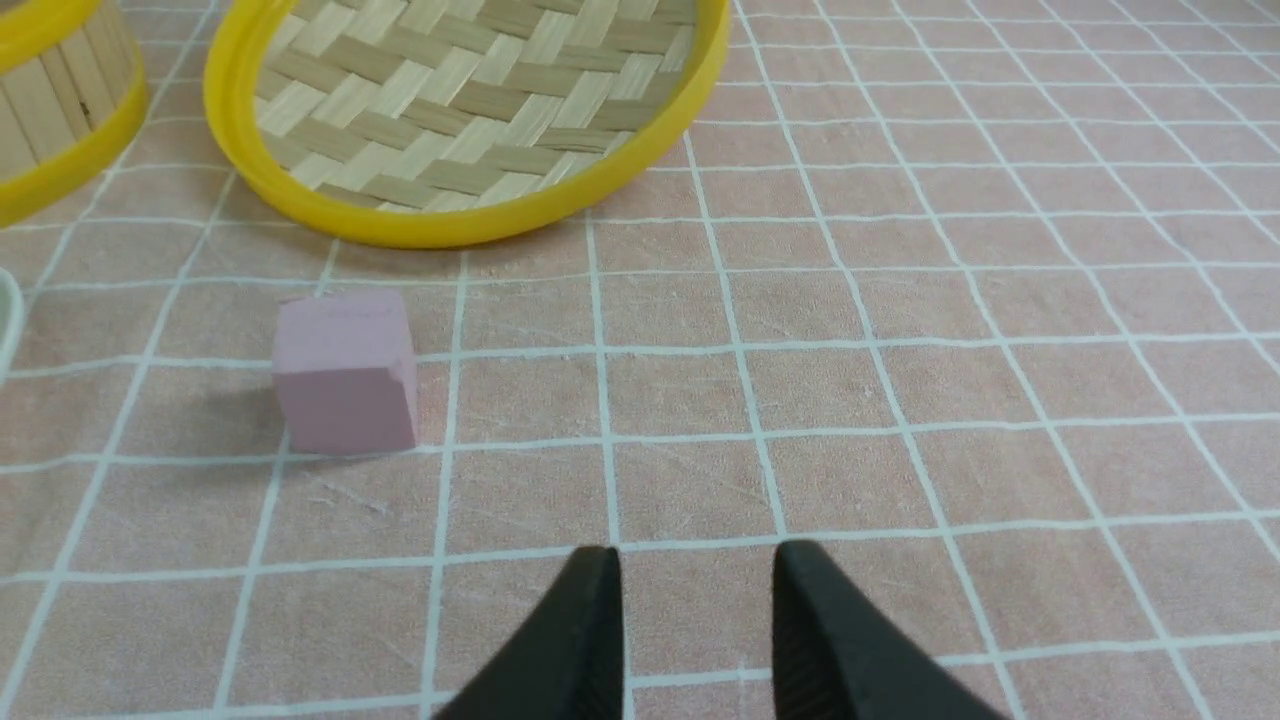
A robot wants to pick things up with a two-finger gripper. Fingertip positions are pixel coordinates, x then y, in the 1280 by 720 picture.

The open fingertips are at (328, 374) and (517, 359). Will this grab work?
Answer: No

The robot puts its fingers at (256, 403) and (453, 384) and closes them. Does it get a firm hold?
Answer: Yes

